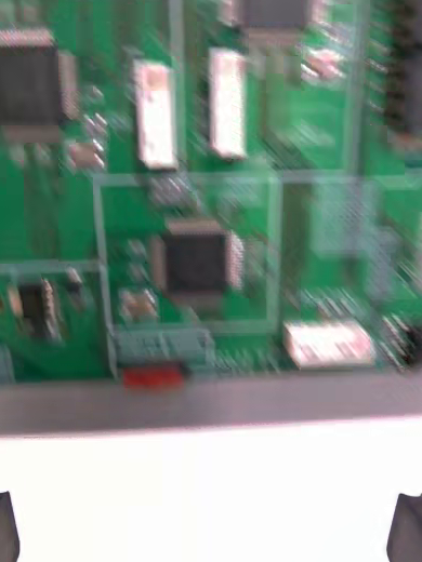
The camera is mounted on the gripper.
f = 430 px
Operator: Say the depth of point <7, 398>. I need it in meters. Return JSON.
Robot: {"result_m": 0.071}
Operator: Measure the straight-line distance from point <260, 396> to point <157, 255>. I need it in meters. Return JSON.
Robot: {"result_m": 0.030}
Operator: Estimate depth: point <157, 255>. I need it in meters. Return JSON.
Robot: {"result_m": 0.066}
